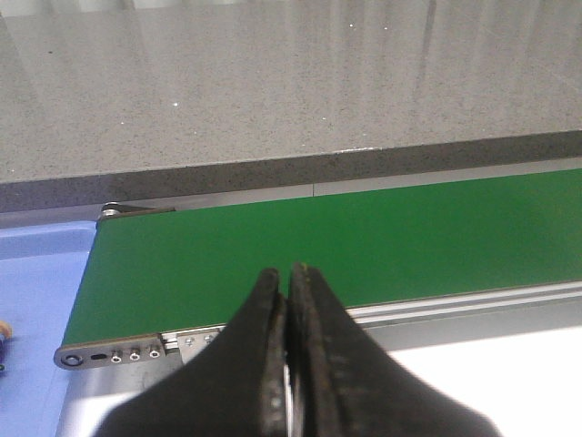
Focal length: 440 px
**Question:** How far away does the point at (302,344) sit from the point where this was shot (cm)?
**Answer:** 9.4 centimeters

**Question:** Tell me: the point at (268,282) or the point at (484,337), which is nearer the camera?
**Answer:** the point at (268,282)

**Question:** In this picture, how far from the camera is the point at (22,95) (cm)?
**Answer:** 65.3 centimeters

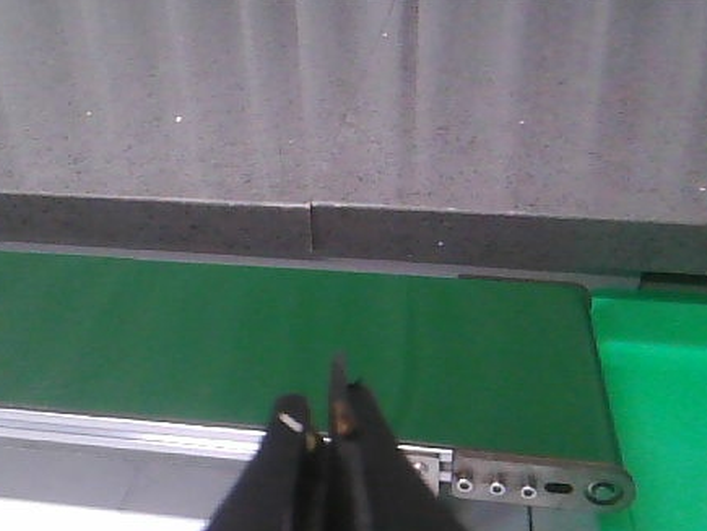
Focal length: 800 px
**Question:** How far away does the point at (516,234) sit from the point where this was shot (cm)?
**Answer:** 54.1 centimeters

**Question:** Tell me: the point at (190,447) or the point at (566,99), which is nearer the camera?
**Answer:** the point at (190,447)

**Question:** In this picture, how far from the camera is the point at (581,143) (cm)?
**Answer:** 63.7 centimeters

